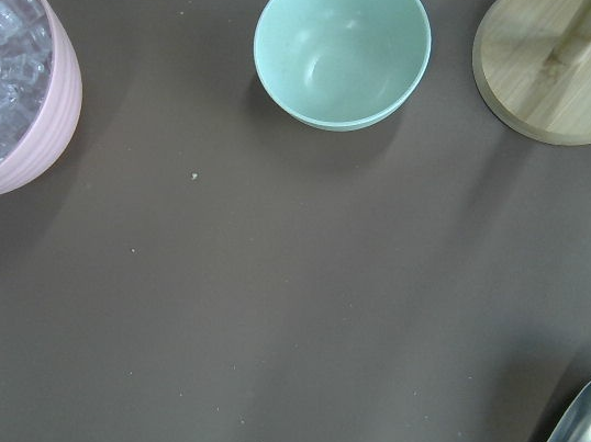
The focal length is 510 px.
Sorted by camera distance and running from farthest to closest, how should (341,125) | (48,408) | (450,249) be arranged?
(48,408), (450,249), (341,125)

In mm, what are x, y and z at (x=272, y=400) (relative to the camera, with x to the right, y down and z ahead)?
(-18, 143, 400)

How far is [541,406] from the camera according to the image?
0.369 metres

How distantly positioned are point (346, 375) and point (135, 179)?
248 mm

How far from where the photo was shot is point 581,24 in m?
0.356

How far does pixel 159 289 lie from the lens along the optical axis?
43.3 cm

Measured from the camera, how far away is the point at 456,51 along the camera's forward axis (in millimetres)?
432

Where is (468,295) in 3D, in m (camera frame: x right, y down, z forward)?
(0.136, 0.059, 0.392)

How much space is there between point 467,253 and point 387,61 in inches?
6.75

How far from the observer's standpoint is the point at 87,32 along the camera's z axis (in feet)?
1.611

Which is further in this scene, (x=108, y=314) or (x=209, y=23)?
(x=209, y=23)

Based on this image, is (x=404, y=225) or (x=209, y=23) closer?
(x=404, y=225)

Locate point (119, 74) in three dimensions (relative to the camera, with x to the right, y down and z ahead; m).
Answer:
(-0.161, -0.135, 0.477)

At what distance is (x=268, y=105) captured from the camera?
0.449 meters

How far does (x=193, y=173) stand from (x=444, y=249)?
22.2 cm

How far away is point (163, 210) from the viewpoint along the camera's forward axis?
17.54 inches

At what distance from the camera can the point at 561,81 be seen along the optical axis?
0.401m

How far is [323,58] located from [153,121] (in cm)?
16.1

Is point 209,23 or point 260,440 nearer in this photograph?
point 260,440

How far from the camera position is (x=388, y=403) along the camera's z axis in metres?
0.387

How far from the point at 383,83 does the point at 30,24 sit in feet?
0.944

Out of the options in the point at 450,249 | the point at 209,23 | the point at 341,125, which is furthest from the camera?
the point at 209,23

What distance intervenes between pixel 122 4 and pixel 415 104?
29.1cm
